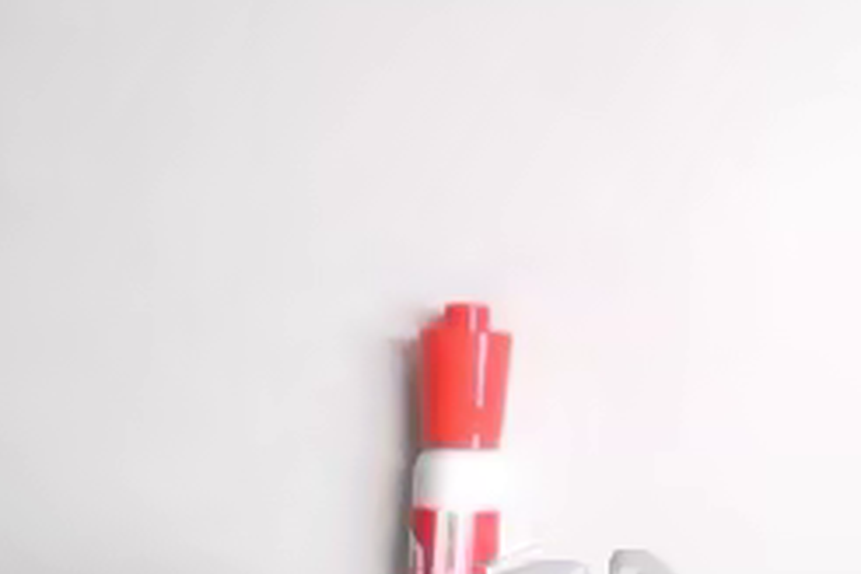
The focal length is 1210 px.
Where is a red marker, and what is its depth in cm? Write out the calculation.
Location: (460, 355)
Edge pixels: (416, 458), (503, 462)
Span in pixels = sqrt((503 - 416)^2 + (462 - 458)^2) = 87 px
Actual span: about 1.7 cm
Depth = focal length * actual span / span in pixels = 1210 * 1.7 / 87 = 23.6 cm
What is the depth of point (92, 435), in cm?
24.5
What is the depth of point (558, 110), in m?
0.246
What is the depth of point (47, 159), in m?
0.245
